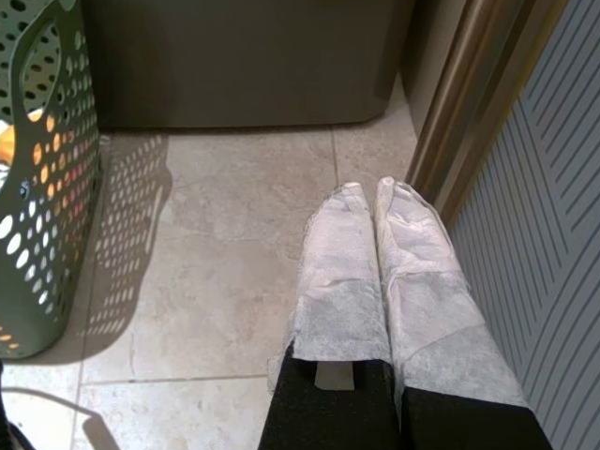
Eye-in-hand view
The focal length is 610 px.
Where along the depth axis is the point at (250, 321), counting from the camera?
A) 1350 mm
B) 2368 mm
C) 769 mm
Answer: C
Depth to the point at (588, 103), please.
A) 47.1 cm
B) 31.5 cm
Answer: B
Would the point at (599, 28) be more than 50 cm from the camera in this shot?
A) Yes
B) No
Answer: B
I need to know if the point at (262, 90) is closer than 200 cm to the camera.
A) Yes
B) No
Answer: A
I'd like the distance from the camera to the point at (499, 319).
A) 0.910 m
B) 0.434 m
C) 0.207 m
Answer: B
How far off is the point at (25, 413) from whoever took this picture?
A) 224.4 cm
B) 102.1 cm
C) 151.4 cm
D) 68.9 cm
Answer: D
